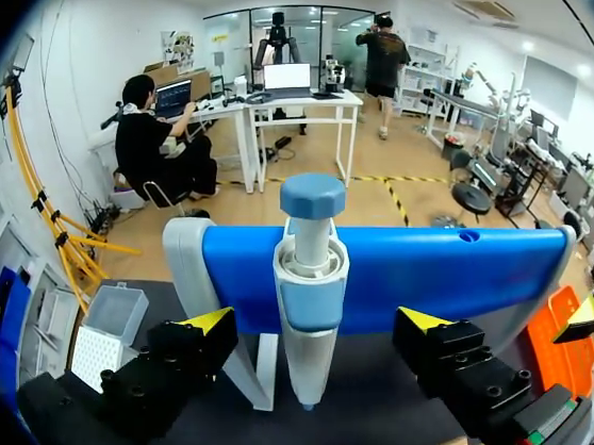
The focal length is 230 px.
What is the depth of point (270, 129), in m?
2.851
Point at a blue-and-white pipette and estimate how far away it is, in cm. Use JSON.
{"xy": [312, 282], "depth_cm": 6.5}
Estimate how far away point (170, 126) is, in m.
1.025
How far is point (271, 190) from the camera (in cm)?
184.8
